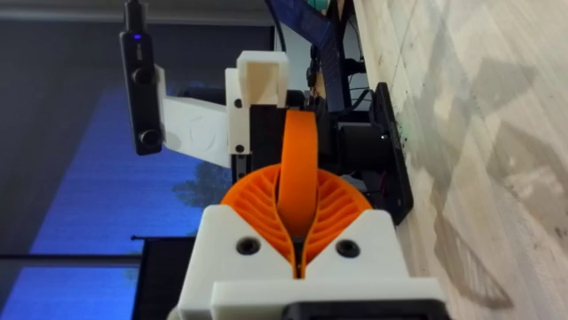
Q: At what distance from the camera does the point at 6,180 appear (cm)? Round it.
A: 214 cm.
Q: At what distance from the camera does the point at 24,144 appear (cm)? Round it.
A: 223 cm.
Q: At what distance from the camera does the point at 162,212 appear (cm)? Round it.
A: 208 cm.
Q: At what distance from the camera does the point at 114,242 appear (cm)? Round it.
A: 201 cm.
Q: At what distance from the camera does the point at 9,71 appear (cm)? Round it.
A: 243 cm.
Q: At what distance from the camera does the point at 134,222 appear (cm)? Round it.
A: 205 cm.
